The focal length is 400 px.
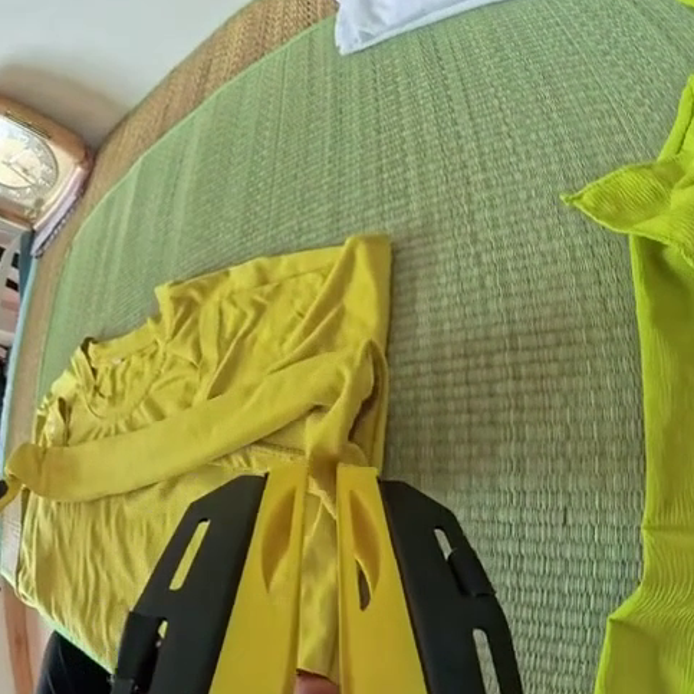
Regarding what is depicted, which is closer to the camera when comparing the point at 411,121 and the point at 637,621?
the point at 637,621

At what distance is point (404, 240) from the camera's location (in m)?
0.246

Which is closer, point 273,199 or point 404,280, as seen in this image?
point 404,280

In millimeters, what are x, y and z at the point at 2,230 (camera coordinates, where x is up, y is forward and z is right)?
(406, 888, -926)

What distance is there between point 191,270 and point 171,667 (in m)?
0.376

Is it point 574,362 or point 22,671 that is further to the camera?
point 22,671

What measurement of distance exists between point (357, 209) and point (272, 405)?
0.145m

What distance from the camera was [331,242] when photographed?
0.282 meters

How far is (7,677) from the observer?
59.37 inches

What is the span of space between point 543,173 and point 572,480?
6.43 inches

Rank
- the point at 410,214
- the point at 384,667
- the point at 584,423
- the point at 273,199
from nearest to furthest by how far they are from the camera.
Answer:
the point at 384,667, the point at 584,423, the point at 410,214, the point at 273,199

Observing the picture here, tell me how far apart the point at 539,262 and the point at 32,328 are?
0.983 meters

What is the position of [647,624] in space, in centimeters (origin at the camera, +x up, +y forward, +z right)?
(-9.3, 10.3, 11.9)

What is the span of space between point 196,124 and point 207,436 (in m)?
0.442

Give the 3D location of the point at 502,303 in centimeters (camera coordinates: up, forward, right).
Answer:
(2.4, 19.9, 7.7)

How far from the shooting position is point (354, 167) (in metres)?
0.296

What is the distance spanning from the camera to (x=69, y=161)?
745 mm

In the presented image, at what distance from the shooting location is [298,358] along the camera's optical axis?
0.248m

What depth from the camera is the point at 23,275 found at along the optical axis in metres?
0.918

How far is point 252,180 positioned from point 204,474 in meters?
0.268

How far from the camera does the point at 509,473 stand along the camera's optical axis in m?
0.168

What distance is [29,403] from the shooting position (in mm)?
659

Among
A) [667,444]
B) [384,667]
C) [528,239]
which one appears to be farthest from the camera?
[528,239]
